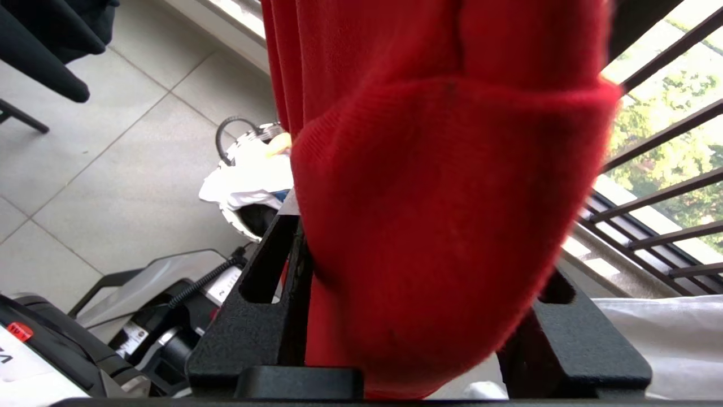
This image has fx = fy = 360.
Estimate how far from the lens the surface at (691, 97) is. approximately 56.0 cm
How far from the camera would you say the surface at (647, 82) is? approximately 57.9 cm
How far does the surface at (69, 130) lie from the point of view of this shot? approximately 126.1 cm
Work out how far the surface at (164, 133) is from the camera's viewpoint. approximately 125.1 cm
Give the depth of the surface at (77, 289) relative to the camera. approximately 110.6 cm
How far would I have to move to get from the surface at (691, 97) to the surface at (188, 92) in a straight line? approximately 134.8 cm
